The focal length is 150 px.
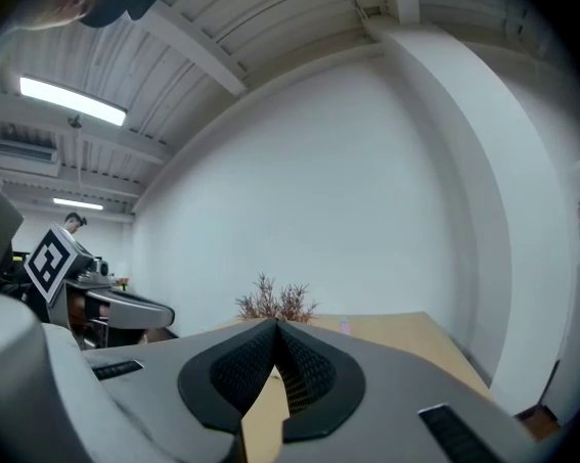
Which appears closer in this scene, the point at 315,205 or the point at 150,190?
the point at 315,205

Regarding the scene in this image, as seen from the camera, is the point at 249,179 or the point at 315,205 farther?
the point at 249,179

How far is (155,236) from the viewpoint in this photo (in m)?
2.247

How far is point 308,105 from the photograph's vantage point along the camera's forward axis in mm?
1079

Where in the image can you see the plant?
(274,301)

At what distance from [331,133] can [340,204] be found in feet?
1.722

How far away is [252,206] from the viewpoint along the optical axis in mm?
1217

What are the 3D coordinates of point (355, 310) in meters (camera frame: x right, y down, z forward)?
(0.370, 0.435, 0.773)

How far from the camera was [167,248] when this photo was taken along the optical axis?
1.950m

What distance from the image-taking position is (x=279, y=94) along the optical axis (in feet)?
4.126

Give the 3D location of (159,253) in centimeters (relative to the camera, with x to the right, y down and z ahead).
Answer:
(-222.7, 36.9, 211.0)

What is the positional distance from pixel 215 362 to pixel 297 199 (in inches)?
40.27

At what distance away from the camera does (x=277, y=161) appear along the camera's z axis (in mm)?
1148

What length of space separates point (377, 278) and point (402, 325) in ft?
0.877

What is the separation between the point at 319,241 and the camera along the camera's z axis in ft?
3.040

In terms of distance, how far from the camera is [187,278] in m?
1.601

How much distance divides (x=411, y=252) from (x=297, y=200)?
74.3 centimetres

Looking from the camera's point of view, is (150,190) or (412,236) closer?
(412,236)
